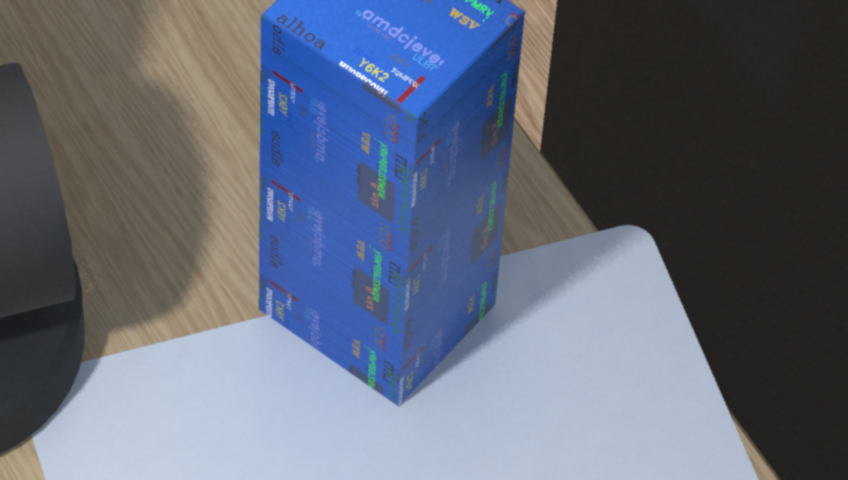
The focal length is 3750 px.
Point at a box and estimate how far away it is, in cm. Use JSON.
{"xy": [384, 176], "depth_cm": 146.8}
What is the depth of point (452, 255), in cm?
154.3
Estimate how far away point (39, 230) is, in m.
1.486
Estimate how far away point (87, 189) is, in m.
1.652
